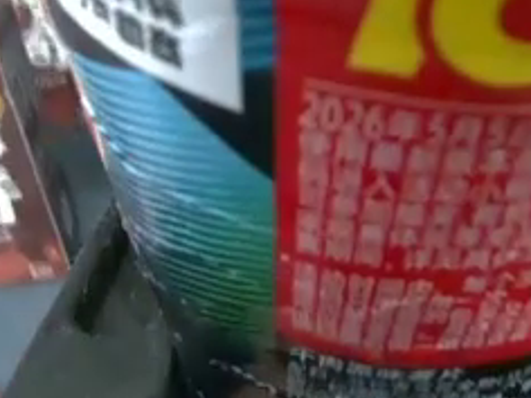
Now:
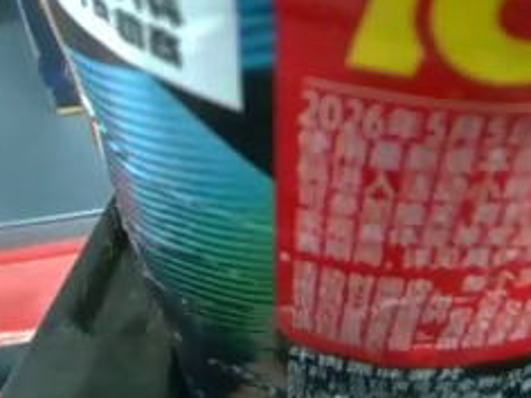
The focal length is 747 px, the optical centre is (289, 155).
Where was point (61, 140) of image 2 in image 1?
hidden
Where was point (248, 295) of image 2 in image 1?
on the gripper
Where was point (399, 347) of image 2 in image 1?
on the gripper
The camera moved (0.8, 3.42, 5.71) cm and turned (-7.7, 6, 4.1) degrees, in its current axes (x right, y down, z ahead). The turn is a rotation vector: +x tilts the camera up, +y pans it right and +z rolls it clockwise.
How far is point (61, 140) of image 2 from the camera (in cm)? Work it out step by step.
Match in image 1: hidden, so can't triangulate
Depth by eye ≈ 31.3 cm
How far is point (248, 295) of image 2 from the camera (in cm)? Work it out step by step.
Match in image 1: it moves with the camera, so can't triangulate
Depth by eye ≈ 6.1 cm
